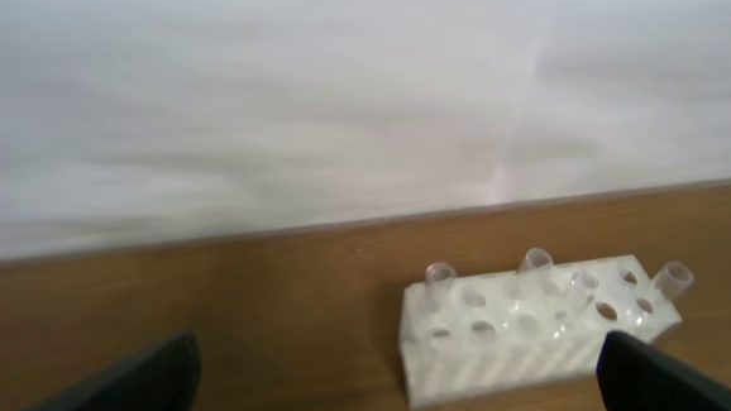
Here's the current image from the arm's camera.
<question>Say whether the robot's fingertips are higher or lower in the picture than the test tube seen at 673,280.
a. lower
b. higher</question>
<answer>a. lower</answer>
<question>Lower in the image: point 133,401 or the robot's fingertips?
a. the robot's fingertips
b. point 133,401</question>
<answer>b. point 133,401</answer>
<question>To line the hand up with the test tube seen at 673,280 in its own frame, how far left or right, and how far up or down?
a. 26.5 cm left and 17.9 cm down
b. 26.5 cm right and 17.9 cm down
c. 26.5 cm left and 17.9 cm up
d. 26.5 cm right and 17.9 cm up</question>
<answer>b. 26.5 cm right and 17.9 cm down</answer>
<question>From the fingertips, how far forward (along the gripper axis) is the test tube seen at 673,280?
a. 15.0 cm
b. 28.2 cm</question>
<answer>b. 28.2 cm</answer>
